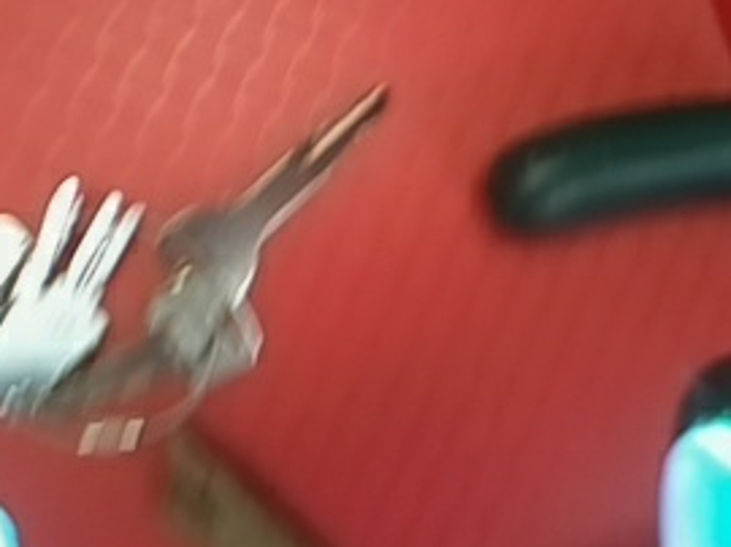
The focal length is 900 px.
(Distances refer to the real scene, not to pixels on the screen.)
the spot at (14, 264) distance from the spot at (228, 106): 0.06 m
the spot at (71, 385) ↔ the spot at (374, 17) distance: 0.11 m
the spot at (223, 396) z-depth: 0.20 m
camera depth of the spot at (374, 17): 0.20 m
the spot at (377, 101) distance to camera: 0.20 m
